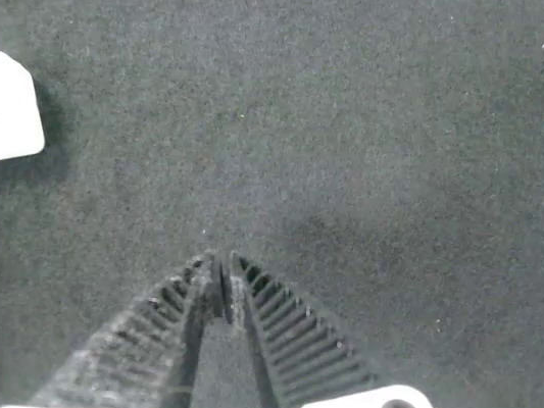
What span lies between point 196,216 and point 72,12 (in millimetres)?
84

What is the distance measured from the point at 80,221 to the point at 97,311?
0.03 m

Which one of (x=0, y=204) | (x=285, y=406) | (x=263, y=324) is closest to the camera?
(x=285, y=406)

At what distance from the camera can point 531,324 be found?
165 mm

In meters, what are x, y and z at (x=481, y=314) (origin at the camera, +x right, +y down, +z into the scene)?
(0.072, 0.038, 0.164)

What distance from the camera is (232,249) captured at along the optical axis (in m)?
0.16

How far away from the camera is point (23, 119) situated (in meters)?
0.14

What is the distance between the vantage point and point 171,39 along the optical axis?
0.537 feet

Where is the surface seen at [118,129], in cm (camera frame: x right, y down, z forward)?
(-5.3, -2.6, 16.0)

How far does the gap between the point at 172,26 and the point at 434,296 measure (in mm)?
132

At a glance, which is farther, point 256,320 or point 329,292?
point 329,292

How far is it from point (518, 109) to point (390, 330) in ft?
0.30

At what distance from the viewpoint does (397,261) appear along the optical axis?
6.42 inches

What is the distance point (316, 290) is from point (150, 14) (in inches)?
4.46

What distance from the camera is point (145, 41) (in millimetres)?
163

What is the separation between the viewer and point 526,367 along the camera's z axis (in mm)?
164

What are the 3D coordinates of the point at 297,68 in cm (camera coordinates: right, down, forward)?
(0.9, -4.8, 16.6)

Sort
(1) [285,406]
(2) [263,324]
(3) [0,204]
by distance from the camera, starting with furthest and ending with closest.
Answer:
(3) [0,204], (2) [263,324], (1) [285,406]

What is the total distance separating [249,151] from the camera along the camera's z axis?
163mm

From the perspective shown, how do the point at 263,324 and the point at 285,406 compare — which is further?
the point at 263,324

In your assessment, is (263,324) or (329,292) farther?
(329,292)

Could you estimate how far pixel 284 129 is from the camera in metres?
0.16

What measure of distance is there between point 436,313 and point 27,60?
0.548ft
